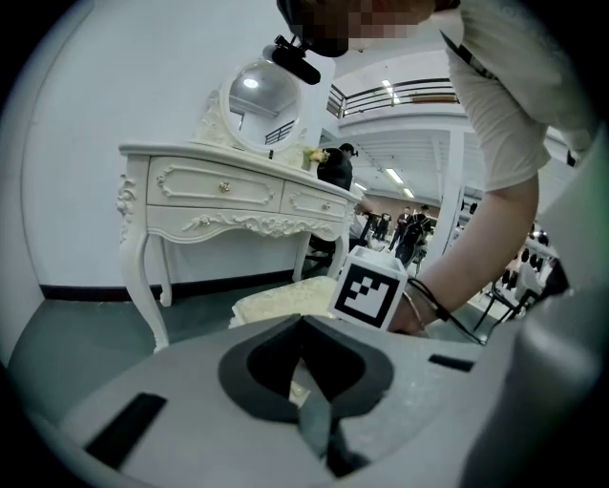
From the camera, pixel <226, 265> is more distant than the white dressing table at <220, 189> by 529 millimeters.
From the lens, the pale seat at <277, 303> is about 339 millimeters away.
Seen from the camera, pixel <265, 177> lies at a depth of 438 millimeters.
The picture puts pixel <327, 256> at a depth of 1500 millimeters.
